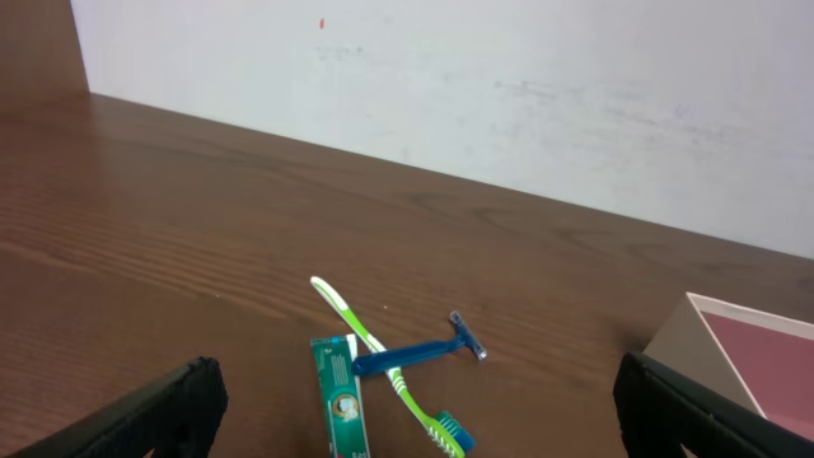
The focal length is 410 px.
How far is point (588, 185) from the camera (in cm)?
60.1
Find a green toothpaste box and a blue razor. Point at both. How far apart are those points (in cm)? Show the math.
Green toothpaste box: pixel (335, 350), depth ≈ 29.2 cm
Blue razor: pixel (374, 363), depth ≈ 28.5 cm
Difference across the image ≈ 2.9 cm
Depth difference = 29.2 - 28.5 = 0.7 cm
Total distance = √(difference across the image² + depth difference²) = √(2.9² + 0.7²) = 3.0 cm
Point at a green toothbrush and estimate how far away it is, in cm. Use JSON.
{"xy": [441, 426], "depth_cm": 26.0}
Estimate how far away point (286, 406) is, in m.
0.262
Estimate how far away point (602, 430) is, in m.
0.291
